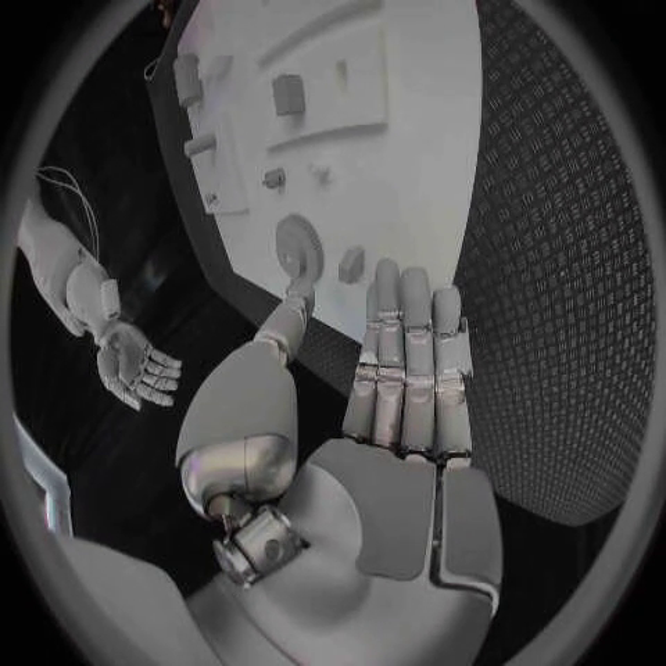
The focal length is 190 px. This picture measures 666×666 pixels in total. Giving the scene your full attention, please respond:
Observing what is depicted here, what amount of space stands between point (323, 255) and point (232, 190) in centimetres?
14.5

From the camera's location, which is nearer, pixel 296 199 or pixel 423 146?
pixel 423 146

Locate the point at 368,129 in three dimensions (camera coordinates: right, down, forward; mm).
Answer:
(20, -99, 88)

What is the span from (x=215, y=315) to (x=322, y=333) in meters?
1.211

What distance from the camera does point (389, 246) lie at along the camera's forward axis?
0.127 m

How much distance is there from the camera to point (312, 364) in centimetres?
35.2

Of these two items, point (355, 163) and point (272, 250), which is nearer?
point (355, 163)

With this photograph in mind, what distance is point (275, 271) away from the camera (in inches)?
9.89

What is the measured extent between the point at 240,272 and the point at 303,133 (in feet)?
0.944

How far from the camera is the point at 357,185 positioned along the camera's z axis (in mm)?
115

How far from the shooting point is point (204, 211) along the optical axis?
12.07 inches

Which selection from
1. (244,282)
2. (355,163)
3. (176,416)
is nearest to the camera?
(355,163)

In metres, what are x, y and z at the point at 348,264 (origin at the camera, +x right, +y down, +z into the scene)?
(0.009, -0.039, 0.130)

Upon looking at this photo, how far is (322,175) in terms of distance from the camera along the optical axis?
11.9 centimetres

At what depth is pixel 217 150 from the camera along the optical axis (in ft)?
0.519

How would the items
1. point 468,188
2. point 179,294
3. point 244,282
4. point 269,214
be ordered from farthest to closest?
1. point 179,294
2. point 244,282
3. point 269,214
4. point 468,188

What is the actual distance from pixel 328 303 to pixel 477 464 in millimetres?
272

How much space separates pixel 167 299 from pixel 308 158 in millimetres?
1380

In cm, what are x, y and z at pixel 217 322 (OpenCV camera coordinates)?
(-78.1, -5.9, 109.9)

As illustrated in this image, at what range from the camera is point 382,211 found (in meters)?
0.116

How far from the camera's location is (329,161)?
115 millimetres

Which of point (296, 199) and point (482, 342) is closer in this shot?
point (482, 342)

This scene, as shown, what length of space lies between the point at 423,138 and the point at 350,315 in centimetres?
14.6
